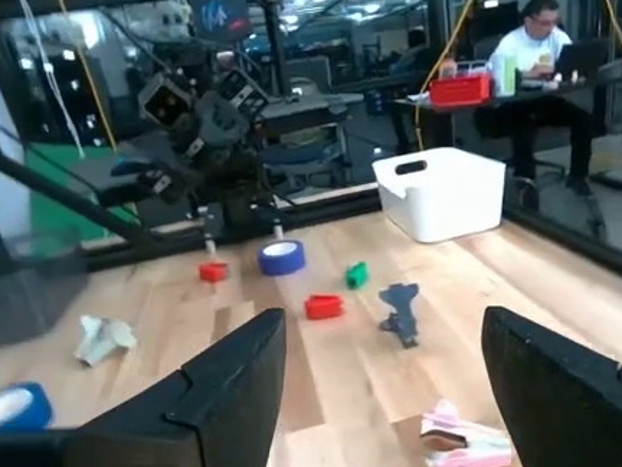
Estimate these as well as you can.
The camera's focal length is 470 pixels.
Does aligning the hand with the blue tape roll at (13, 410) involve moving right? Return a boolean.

False

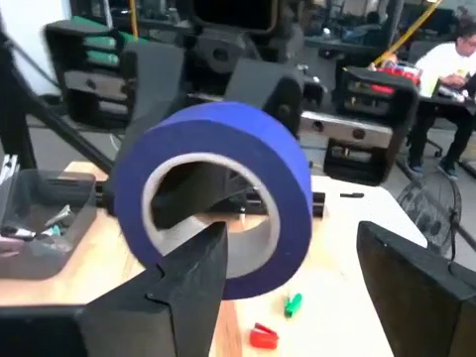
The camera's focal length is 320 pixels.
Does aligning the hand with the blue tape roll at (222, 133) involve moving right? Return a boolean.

False

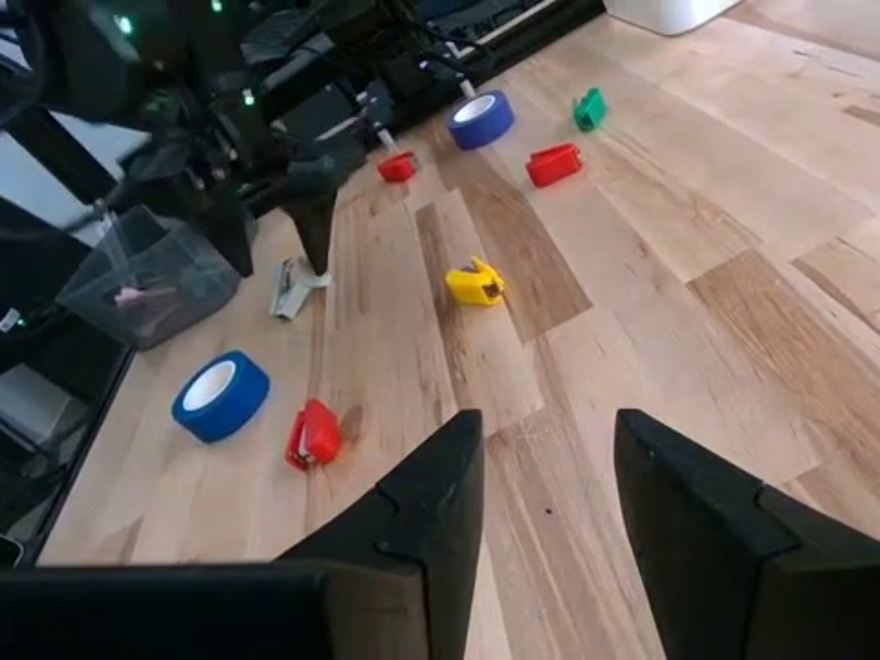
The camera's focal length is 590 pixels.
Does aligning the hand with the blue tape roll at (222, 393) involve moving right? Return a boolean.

False

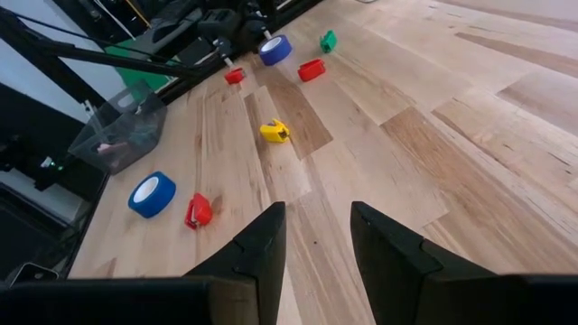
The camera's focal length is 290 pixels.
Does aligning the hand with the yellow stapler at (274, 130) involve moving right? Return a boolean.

False

